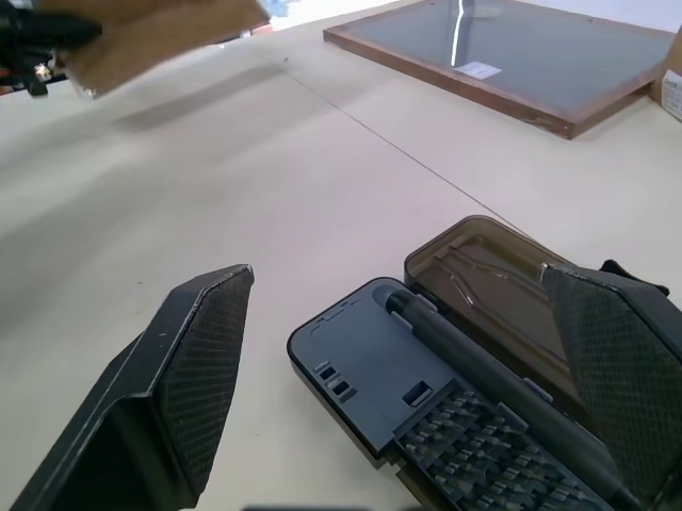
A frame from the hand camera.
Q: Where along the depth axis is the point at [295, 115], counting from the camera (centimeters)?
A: 44.1 centimetres.
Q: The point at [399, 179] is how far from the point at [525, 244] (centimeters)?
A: 11.9 centimetres.
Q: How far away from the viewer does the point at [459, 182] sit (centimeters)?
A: 33.8 centimetres.
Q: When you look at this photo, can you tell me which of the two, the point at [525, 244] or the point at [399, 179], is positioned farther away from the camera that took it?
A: The point at [399, 179].
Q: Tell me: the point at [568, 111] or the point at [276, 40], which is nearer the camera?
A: The point at [568, 111].
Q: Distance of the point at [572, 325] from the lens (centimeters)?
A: 8.9 centimetres.
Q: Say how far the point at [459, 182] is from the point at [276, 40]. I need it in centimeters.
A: 43.5 centimetres.
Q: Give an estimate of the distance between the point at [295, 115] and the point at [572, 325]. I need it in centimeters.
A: 40.0 centimetres.
